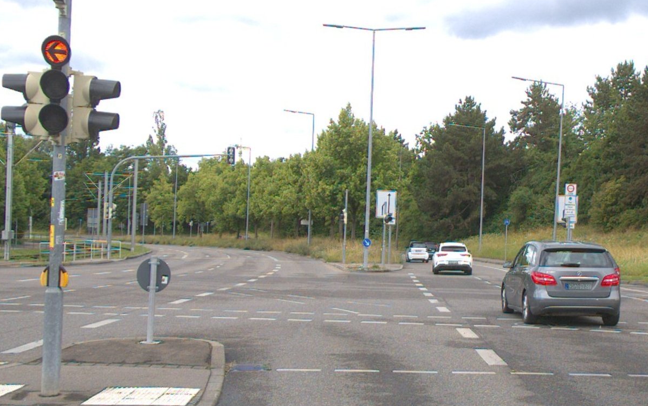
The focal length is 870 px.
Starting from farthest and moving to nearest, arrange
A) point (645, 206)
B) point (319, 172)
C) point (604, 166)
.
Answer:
point (604, 166)
point (645, 206)
point (319, 172)

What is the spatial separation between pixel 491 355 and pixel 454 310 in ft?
25.7

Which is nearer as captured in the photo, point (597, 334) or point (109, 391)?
point (109, 391)

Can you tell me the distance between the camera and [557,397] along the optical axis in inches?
330

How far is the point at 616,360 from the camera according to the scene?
36.3 ft

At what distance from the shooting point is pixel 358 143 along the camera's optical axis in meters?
62.0

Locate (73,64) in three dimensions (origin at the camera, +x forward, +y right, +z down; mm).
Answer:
(8423, -2305, -1213)

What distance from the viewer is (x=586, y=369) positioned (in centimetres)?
1017

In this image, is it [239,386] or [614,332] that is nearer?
[239,386]

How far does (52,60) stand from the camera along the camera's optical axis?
7.94 meters

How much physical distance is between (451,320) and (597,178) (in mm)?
64640

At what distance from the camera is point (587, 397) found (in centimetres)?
831

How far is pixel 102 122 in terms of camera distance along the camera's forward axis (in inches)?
321

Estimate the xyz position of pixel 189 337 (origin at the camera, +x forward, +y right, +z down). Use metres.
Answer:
(13.07, -1.97, 1.89)

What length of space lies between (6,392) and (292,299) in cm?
1392

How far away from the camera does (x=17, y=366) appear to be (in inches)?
401

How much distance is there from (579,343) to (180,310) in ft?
27.9

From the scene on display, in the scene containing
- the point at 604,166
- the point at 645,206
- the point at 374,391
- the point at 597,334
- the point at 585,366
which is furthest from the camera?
the point at 604,166

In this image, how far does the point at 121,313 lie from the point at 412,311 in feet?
19.5

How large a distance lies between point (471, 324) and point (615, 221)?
58.0 m

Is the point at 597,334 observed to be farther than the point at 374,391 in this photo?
Yes

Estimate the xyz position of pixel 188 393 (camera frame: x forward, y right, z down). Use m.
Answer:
(8.38, -1.27, 1.72)

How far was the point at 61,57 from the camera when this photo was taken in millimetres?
7931
